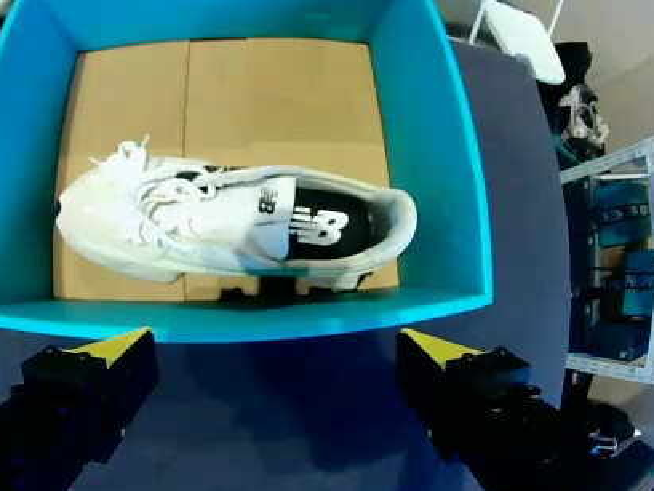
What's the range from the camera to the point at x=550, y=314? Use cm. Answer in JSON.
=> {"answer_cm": 40.8}
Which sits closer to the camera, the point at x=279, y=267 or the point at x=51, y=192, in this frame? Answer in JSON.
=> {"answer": "point at x=279, y=267"}
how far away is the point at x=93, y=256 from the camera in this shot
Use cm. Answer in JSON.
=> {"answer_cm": 22.3}
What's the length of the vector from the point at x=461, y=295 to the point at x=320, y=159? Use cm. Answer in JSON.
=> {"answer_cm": 19.0}
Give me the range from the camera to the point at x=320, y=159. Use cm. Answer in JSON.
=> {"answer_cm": 33.0}
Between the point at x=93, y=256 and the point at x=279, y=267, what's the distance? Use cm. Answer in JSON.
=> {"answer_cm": 15.5}
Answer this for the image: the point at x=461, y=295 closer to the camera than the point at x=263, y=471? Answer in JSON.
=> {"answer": true}
